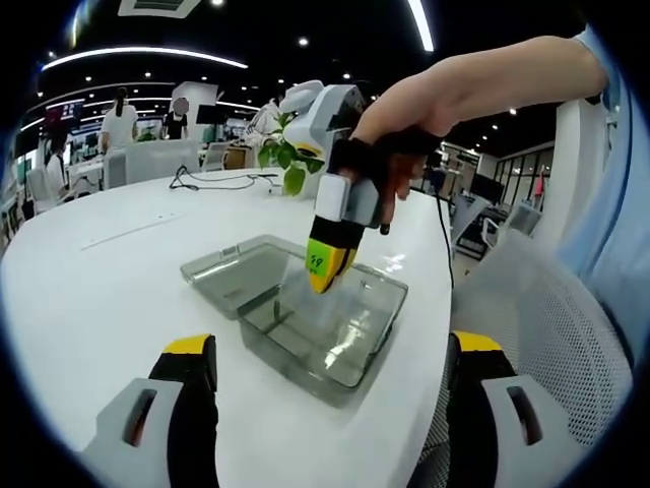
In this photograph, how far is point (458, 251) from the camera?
275.8 cm

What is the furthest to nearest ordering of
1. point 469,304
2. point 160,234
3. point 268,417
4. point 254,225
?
point 254,225
point 160,234
point 469,304
point 268,417

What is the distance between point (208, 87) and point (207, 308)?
587.0cm

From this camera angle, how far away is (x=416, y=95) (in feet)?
0.392

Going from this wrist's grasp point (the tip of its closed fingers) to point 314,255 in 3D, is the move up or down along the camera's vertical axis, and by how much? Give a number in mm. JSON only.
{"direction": "up", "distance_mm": 49}

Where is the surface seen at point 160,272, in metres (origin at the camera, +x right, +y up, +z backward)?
(-0.241, -0.043, -0.233)

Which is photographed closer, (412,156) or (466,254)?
(412,156)

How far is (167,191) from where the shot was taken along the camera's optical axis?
1.907 feet

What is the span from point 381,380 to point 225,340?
0.155 m

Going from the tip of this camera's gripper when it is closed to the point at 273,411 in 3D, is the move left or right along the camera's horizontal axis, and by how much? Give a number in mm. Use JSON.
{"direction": "left", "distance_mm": 48}

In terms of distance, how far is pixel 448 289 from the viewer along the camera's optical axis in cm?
34.4

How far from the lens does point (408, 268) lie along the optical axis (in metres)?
0.392

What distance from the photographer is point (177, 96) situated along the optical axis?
3.109m

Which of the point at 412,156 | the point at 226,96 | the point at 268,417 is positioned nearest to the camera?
the point at 268,417

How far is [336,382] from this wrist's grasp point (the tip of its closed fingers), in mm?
33

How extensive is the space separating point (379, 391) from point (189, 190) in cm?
77.6

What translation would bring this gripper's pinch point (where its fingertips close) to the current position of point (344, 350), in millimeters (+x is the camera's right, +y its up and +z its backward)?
(11, -50, -83)

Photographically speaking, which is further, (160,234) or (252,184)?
(252,184)

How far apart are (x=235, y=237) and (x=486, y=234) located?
2.562 metres

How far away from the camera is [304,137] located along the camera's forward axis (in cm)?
16.9

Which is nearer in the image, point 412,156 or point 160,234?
point 412,156

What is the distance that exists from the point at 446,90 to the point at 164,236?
46.8 cm

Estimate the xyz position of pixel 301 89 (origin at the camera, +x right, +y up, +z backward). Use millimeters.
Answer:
(-27, 141, -160)

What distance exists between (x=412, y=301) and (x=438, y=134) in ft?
0.768

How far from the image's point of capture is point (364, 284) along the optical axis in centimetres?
26.9

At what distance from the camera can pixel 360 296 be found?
27.6cm

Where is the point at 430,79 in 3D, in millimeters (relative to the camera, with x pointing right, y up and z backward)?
(74, 121, -112)
